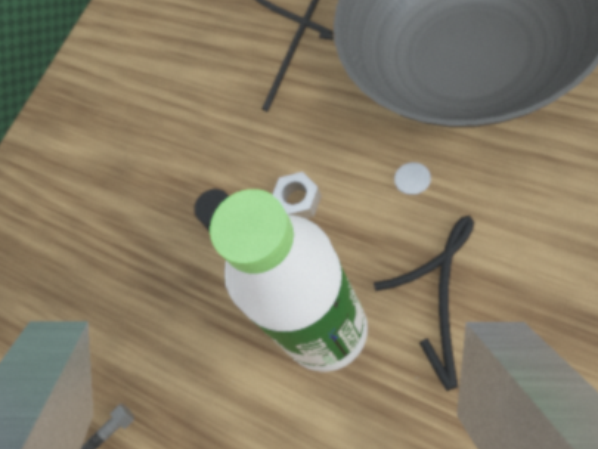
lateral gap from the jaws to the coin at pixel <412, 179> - 100 millimetres right.
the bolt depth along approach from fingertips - 215 millimetres.
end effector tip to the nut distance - 281 millimetres.
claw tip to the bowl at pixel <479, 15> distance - 363 millimetres.
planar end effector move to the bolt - 83 millimetres left, 151 millimetres down.
